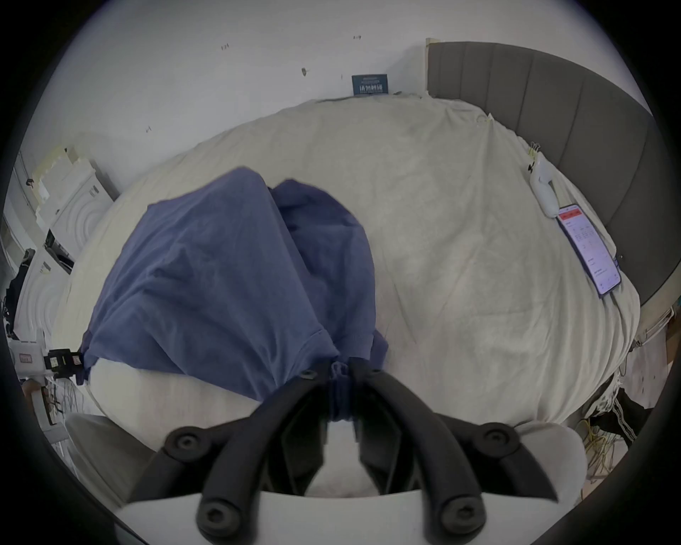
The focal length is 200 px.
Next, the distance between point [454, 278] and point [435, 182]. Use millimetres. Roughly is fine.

155 millimeters.

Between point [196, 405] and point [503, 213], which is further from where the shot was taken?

Point [503, 213].

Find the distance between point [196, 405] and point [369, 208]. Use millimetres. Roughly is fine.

294 millimeters.

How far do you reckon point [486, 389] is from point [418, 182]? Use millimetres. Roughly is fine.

260 millimeters.

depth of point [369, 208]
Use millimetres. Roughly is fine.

239 millimeters.

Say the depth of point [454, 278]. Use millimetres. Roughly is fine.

174 millimeters.

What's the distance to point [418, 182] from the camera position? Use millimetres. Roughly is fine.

253 millimeters.

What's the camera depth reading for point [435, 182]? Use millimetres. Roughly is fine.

249 millimeters.

